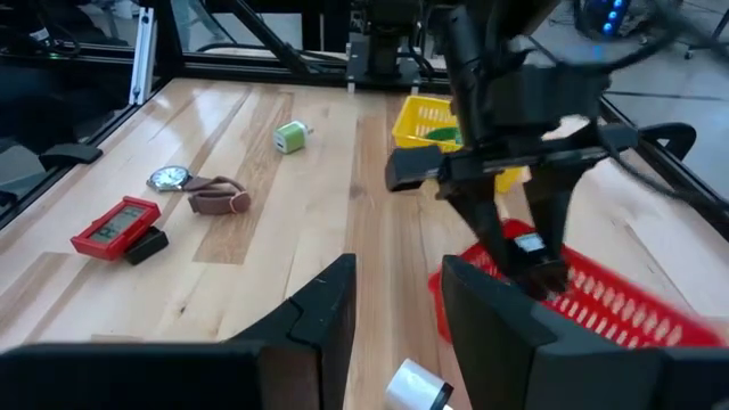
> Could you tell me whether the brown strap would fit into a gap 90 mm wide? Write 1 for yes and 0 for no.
1
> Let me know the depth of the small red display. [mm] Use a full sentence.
The estimated depth of the small red display from the camera is 305 mm.
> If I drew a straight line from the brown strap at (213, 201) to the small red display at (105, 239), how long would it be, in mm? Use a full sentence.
The estimated distance from the small red display at (105, 239) to the brown strap at (213, 201) is 94 mm.
